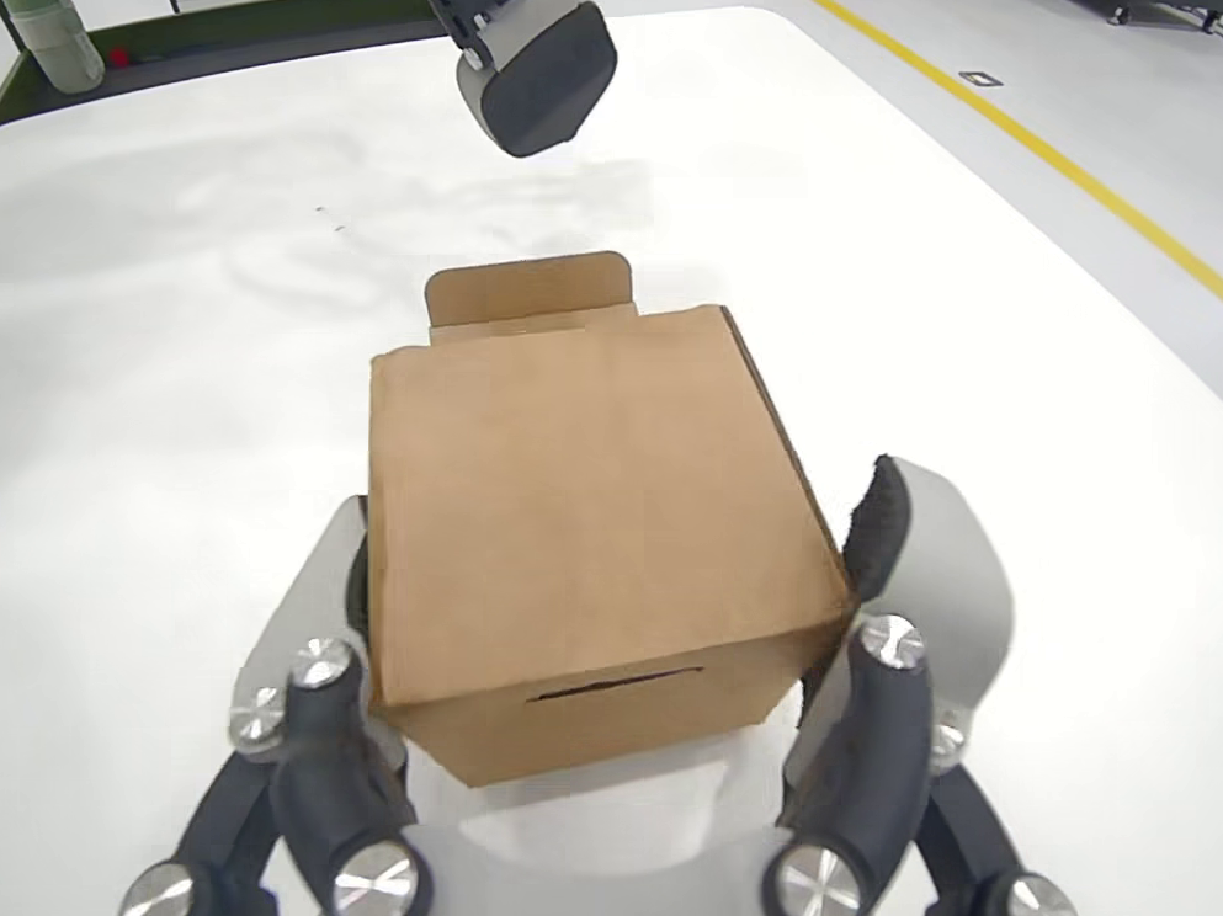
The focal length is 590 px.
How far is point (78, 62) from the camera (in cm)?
75.0
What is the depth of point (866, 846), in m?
0.060
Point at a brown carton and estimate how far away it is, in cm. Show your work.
Pixel: (602, 552)
Edges: (371, 548), (794, 458)
Size in the image = √((794 − 371)² + (548 − 458)²) = 432 px
Physical size ≈ 7.8 cm
Depth = focal length × physical size ÷ size in the image = 590 × 7.8 ÷ 432 = 10.7 cm
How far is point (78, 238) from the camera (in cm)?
29.3
